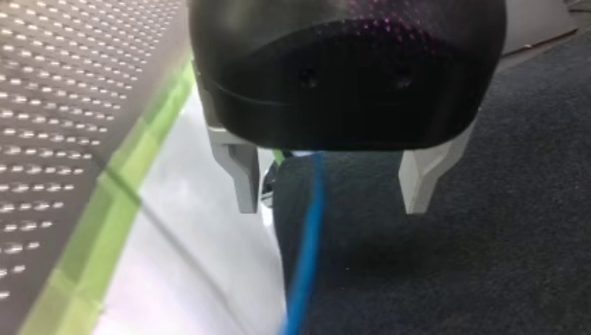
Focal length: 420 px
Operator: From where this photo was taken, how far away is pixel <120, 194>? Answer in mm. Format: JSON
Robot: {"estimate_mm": 399}
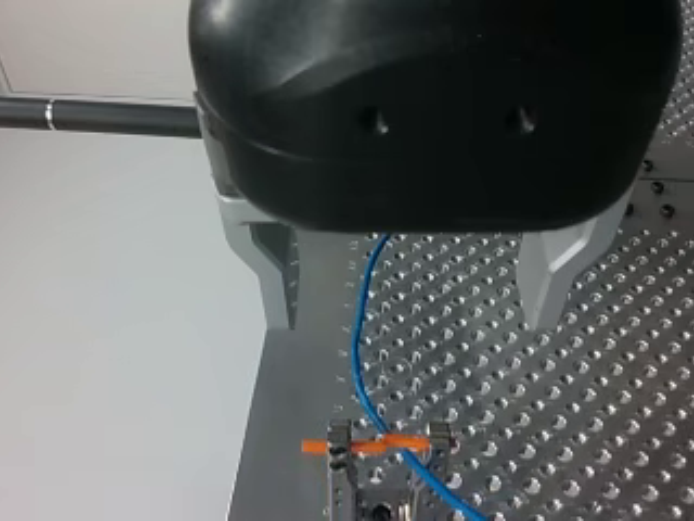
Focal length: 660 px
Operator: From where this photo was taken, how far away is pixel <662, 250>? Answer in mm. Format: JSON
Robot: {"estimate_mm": 468}
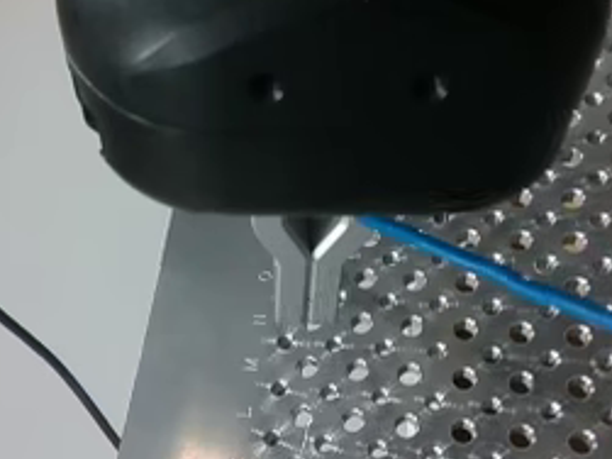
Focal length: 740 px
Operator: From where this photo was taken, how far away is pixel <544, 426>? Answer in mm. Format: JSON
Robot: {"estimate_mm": 270}
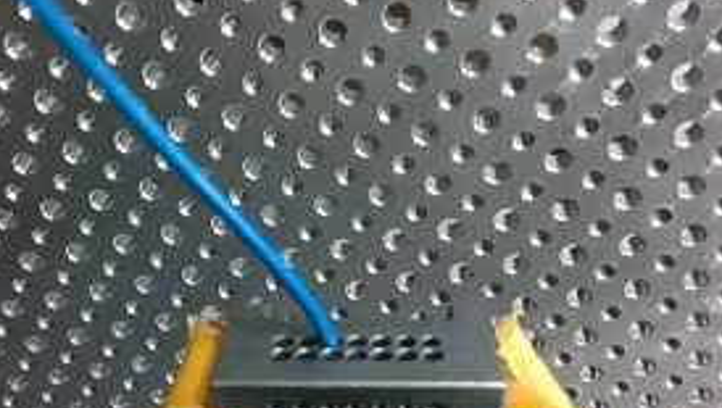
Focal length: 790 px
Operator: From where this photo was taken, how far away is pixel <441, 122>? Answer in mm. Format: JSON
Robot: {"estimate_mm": 260}
